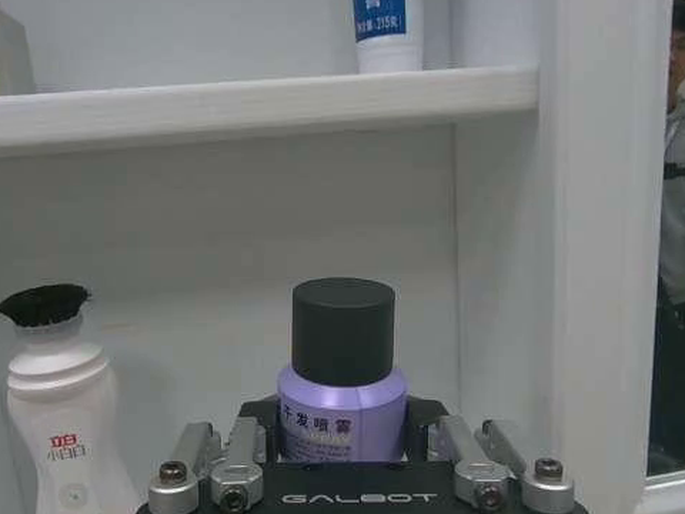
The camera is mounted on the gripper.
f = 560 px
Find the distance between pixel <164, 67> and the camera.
about 28.9 cm
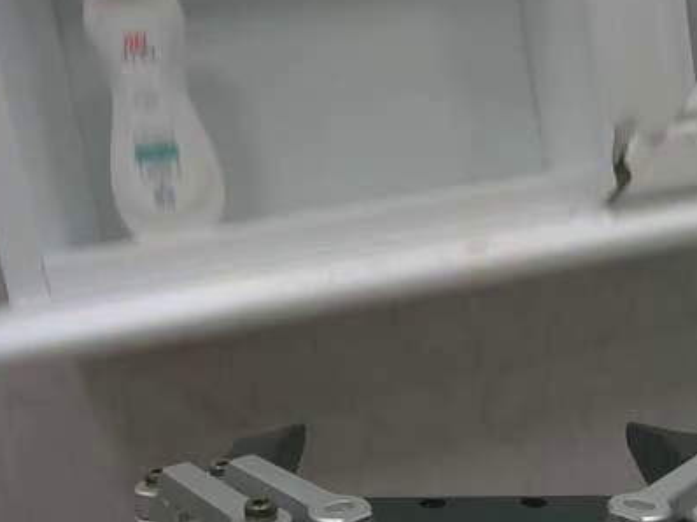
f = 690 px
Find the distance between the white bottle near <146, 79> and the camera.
about 35.6 cm
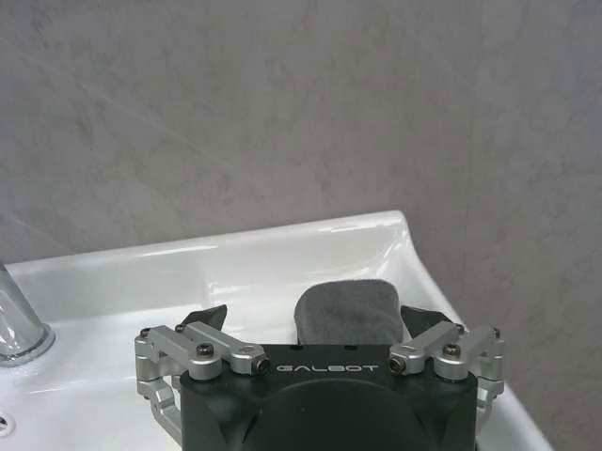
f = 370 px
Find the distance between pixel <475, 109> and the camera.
about 37.2 cm
